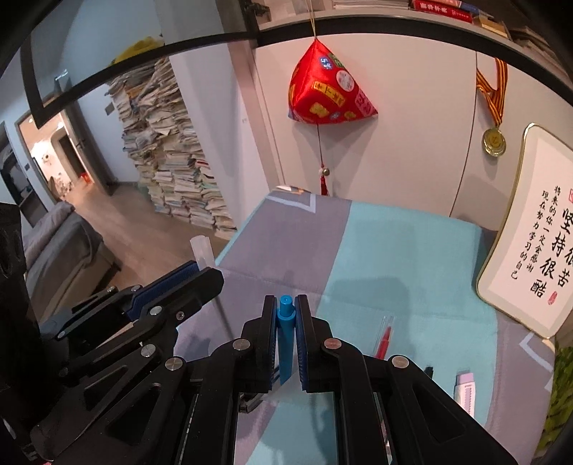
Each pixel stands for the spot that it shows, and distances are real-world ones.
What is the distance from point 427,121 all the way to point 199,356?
0.594 meters

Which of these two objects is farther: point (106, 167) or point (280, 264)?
point (106, 167)

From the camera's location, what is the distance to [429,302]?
22.6cm

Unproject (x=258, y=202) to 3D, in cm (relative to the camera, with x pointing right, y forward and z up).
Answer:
(-8.9, 73.6, 14.1)

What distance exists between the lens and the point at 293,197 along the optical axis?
16.26 inches

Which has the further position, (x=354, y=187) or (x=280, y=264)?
(x=354, y=187)

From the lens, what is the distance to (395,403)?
5.0 centimetres

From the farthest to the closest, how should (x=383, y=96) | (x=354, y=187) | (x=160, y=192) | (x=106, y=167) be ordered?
(x=106, y=167) → (x=160, y=192) → (x=354, y=187) → (x=383, y=96)

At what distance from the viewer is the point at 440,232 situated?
290mm

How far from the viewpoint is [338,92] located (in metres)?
0.322

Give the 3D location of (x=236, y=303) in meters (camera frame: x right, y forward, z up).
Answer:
(-0.064, 0.282, -0.079)

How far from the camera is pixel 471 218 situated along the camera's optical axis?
442mm

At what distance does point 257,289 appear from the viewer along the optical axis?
0.292 meters

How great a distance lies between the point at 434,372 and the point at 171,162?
1.211 metres

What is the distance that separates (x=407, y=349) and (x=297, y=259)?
19.1 centimetres

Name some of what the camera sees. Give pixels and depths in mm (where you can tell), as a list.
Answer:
- clear pen [202, 252]
- red pen [385, 338]: 211 mm
- blue pen [285, 336]: 114 mm
- green plant [562, 386]
- framed calligraphy panel [534, 236]

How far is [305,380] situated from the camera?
6.9 centimetres

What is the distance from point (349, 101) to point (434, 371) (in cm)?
44.8
